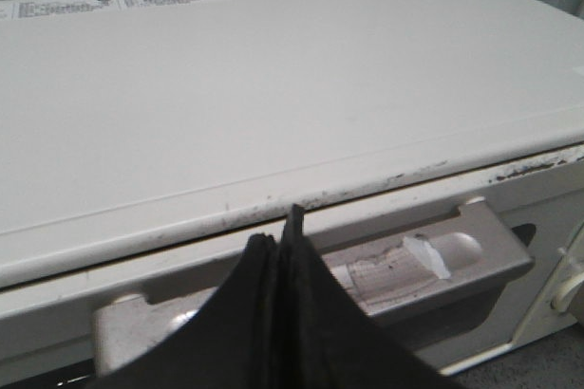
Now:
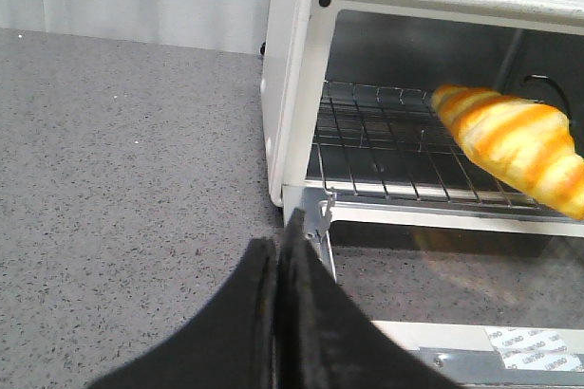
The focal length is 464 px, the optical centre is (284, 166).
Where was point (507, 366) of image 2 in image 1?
out of view
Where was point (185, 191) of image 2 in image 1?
out of view
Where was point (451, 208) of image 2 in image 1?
out of view
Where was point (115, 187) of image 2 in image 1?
out of view
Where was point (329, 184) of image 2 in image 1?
out of view
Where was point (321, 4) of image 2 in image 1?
out of view
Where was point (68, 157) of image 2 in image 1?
out of view
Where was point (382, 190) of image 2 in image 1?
out of view
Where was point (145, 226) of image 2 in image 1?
out of view
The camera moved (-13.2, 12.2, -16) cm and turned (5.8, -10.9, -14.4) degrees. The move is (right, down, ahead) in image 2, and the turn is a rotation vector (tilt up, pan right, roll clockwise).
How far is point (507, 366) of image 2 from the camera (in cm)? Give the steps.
Match in image 1: out of view, so can't triangulate
Estimated depth ≈ 27.1 cm
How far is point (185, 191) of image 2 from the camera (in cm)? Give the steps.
Match in image 1: out of view, so can't triangulate
Estimated depth ≈ 42.1 cm
